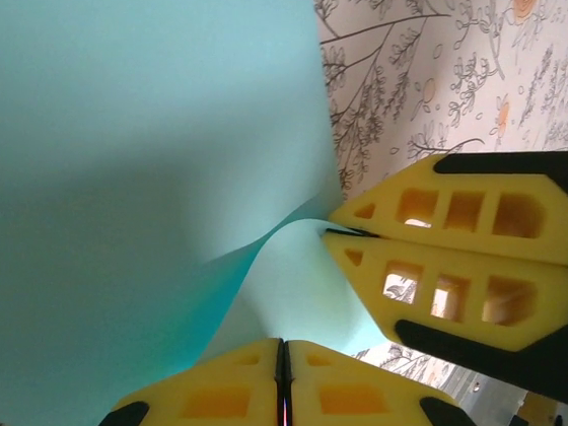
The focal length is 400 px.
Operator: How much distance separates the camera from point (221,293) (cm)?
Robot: I'd estimate 10 centimeters.
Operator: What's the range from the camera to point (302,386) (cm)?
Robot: About 7 centimeters from the camera.
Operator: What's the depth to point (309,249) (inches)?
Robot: Somewhere near 5 inches.
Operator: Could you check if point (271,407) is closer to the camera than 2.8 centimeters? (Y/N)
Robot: N
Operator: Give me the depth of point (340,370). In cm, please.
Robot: 7 centimeters, roughly.
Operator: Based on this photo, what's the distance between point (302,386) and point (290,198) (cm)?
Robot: It comes to 5 centimeters.
